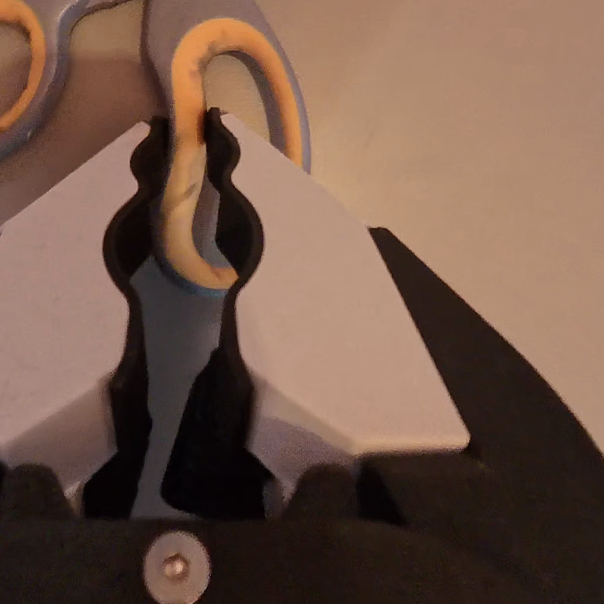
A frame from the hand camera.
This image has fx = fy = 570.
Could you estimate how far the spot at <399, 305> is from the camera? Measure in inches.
3.4 inches
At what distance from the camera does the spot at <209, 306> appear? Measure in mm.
162 millimetres
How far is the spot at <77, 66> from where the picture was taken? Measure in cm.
13.9 centimetres
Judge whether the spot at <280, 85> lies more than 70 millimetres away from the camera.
Yes
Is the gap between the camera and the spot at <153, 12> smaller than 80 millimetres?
No
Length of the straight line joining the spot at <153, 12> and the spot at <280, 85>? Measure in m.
0.039 metres
